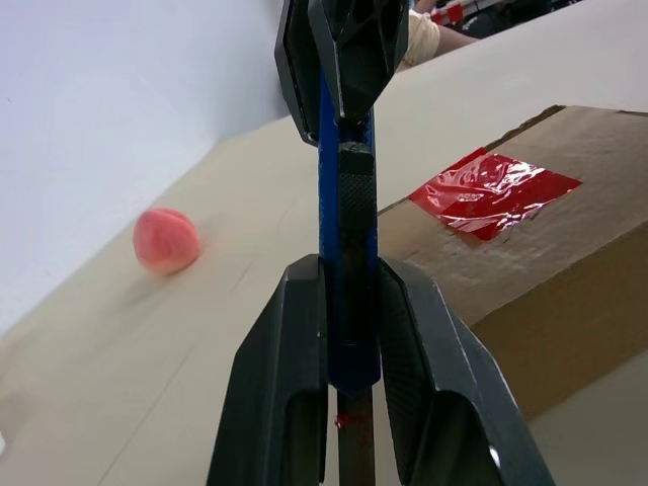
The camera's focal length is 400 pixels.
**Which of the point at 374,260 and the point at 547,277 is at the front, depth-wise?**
The point at 374,260

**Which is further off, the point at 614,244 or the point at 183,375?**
The point at 183,375

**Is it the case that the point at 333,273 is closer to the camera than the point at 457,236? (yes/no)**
Yes

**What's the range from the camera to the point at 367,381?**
88mm

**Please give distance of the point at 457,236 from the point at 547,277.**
47mm

